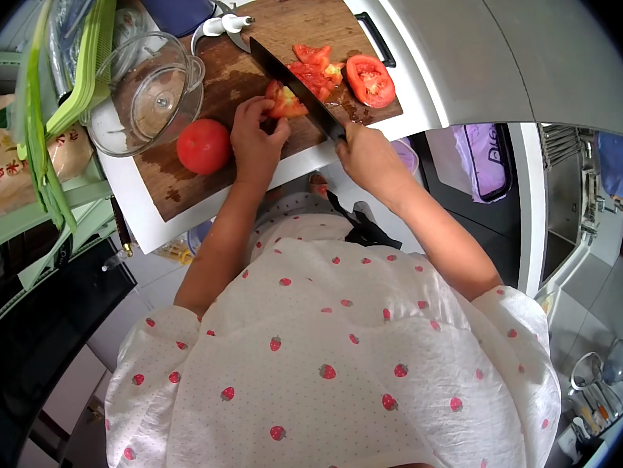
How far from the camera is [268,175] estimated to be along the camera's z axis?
294mm

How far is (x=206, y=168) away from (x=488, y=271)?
391mm

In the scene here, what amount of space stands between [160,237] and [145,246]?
0.05m

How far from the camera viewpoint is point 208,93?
0.31 meters

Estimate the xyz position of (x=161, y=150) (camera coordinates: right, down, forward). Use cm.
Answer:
(-24.3, -13.8, 31.8)

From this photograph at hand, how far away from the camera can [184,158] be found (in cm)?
29.2

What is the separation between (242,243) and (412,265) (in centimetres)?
20.2

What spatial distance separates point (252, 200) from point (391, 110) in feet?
0.87

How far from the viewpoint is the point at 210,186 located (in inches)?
13.99

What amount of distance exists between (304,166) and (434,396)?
356 millimetres

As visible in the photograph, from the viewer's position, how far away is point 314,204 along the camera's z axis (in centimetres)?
68.4

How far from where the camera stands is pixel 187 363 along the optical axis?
0.14 meters

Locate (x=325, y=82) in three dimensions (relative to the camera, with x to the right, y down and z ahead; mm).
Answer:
(23, -228, 310)

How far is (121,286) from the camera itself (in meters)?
1.12

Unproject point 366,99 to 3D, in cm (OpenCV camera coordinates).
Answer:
(8.1, -19.5, 30.4)

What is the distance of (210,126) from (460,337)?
14.23 inches

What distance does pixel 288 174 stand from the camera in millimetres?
384

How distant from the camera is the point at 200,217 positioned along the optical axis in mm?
373
